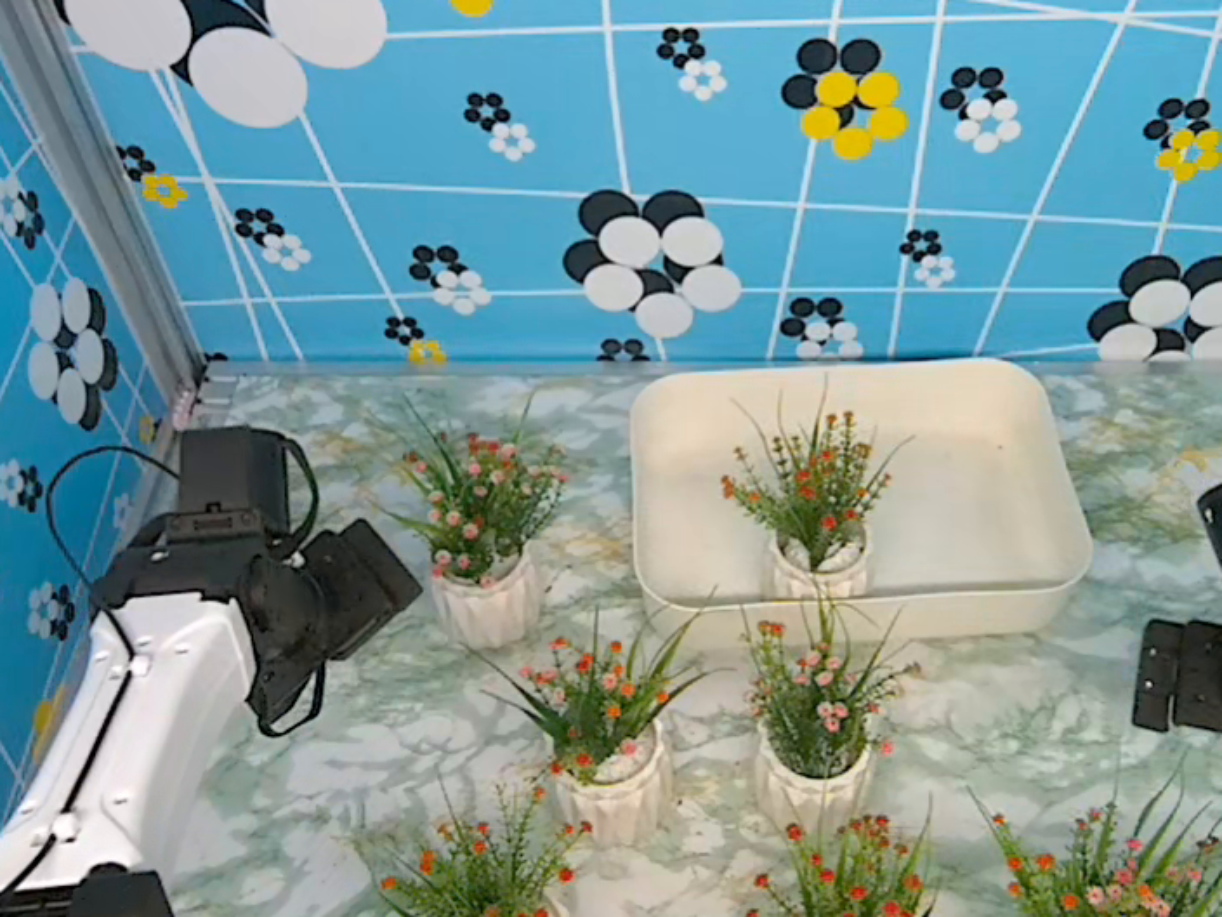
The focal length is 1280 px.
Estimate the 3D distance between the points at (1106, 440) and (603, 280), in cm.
49.0
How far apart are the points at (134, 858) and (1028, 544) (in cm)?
80.1
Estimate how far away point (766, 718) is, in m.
0.877
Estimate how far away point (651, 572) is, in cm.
107.6
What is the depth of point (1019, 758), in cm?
97.2
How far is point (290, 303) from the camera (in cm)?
121.5
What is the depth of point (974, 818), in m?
0.784
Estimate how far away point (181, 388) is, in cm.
125.8
